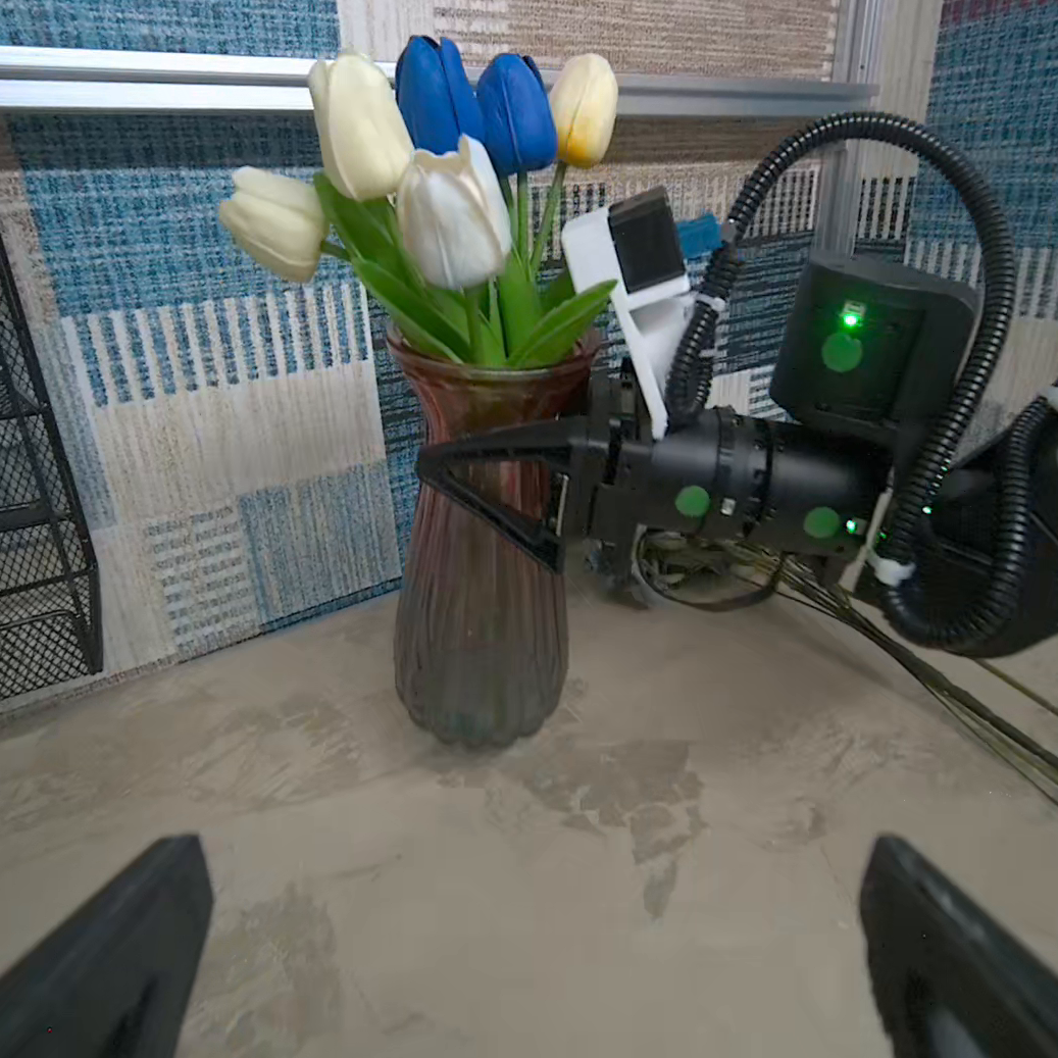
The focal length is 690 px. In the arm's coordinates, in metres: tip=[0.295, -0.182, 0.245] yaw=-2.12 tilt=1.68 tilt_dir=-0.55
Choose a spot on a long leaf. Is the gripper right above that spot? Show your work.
Long leaf: pixel (556, 334)
Spot straight below the gripper: below the image
Offset right in the image ≈ 0.012 m
Offset up in the image ≈ 0.228 m
Image right, in the arm's axes = (cos(yaw), sin(yaw)) = (cos(-2.12), sin(-2.12)) = (-0.522, -0.853)
Image up, in the arm's axes = (-sin(yaw), cos(yaw)) = (0.853, -0.522)
Move = offset right × image right + offset up × image up = 0.012 × (-0.522, -0.853) + 0.228 × (0.853, -0.522) = (0.188, -0.129) m
New position = tip + move = (0.295, -0.182) + (0.188, -0.129) = (0.483, -0.311) m
Distance to move = √(0.188² + (-0.129)²) = 0.228 m
Lined up (within 0.02 m)? 0.228 ≥ 0.02, so no
